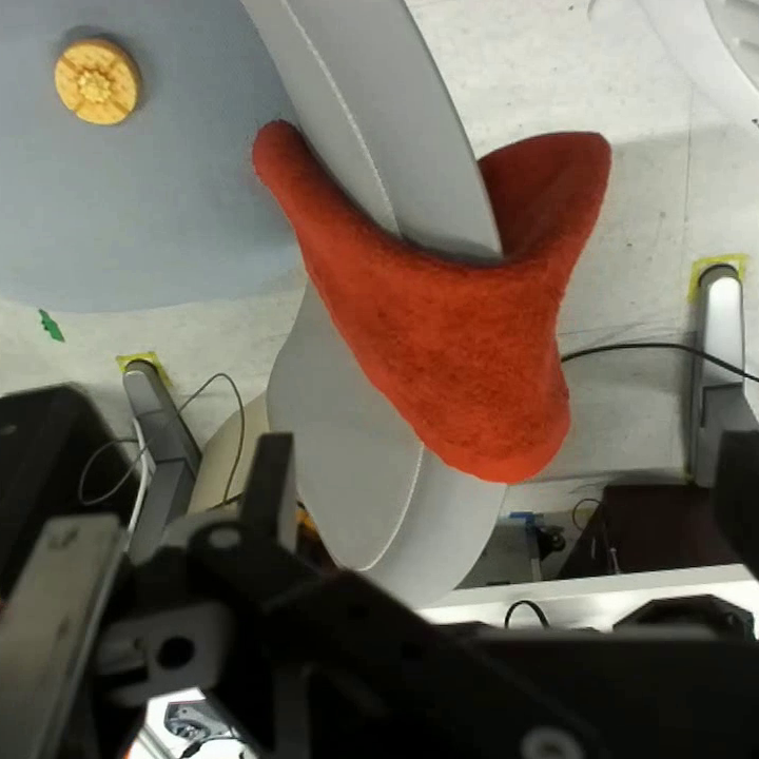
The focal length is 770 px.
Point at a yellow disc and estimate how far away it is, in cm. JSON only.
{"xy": [97, 80], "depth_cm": 69.5}
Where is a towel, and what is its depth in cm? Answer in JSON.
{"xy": [446, 337], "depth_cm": 32.3}
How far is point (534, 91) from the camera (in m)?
1.15
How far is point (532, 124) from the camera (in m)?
1.19
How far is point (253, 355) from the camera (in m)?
1.51
